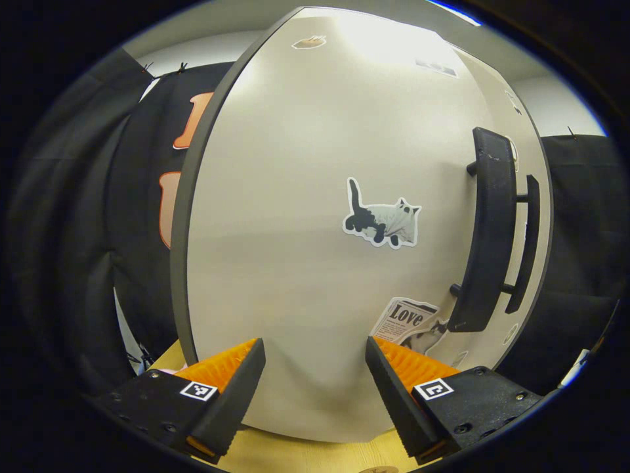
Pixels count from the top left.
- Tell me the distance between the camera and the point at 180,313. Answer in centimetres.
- 13.4 centimeters
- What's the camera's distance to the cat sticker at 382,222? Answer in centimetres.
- 13.5 centimeters
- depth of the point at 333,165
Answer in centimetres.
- 13.3 centimeters
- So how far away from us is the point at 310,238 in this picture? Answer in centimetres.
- 13.7 centimeters
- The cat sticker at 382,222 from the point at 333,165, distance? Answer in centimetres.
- 5.4 centimeters
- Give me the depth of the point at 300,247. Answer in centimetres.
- 13.7 centimeters
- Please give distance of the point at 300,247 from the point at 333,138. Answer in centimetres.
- 8.8 centimeters
